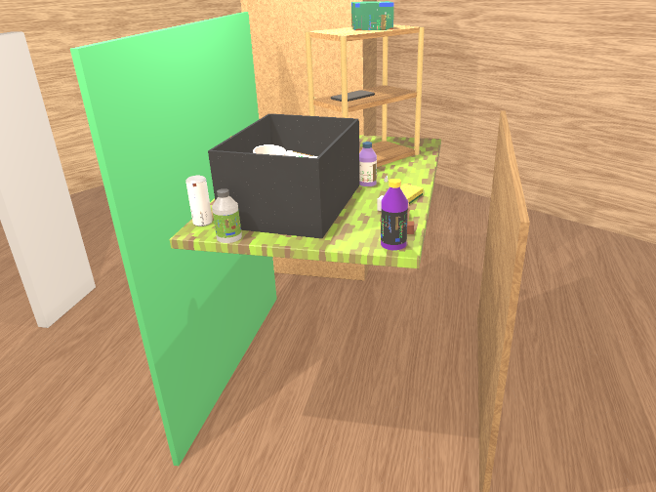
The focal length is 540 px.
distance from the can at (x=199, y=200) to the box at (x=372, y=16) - 0.83 m
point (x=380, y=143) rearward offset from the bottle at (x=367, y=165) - 0.40 m
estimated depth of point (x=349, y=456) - 1.88 m
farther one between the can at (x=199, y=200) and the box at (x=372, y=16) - the box
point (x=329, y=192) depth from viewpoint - 1.45 m
